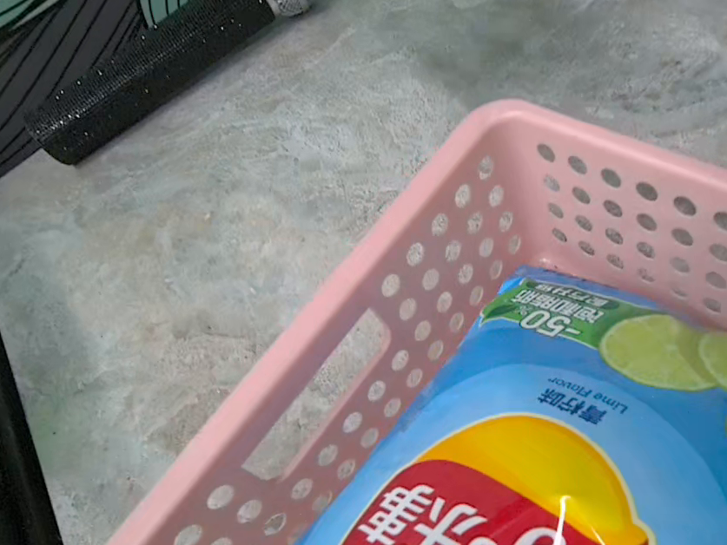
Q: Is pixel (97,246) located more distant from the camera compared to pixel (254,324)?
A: Yes.
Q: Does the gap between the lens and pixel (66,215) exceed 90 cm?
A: No.
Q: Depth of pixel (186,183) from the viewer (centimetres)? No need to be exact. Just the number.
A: 43
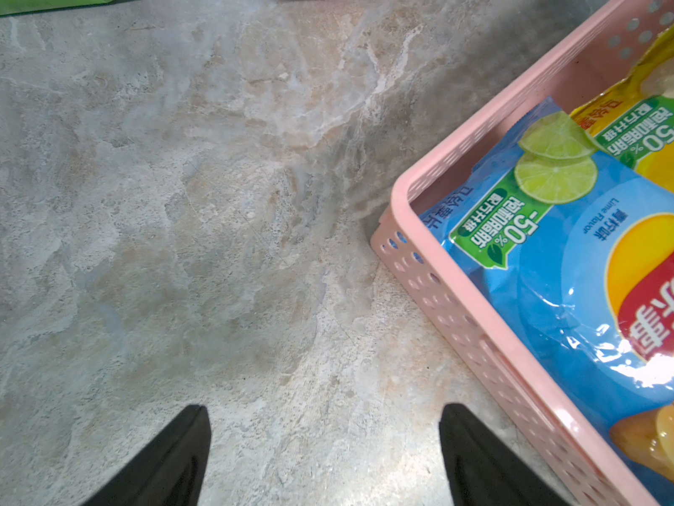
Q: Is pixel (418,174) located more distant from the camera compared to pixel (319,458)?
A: No.
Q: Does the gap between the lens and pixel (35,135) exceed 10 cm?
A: Yes.
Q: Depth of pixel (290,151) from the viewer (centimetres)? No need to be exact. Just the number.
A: 23
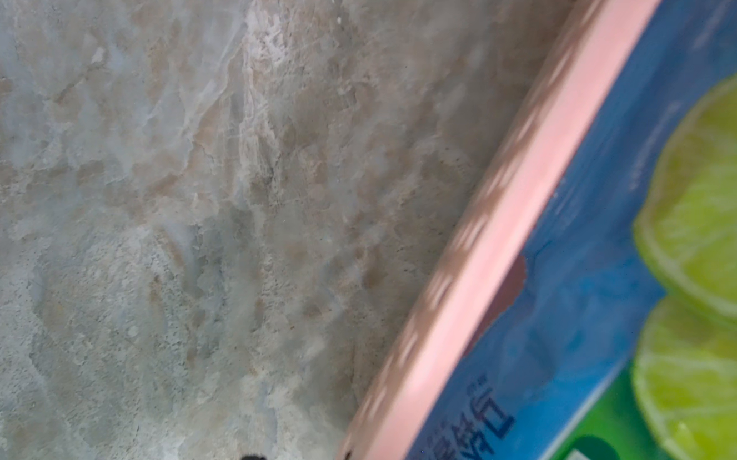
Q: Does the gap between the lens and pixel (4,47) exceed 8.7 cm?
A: Yes.
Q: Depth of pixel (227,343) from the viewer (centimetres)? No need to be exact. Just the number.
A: 15
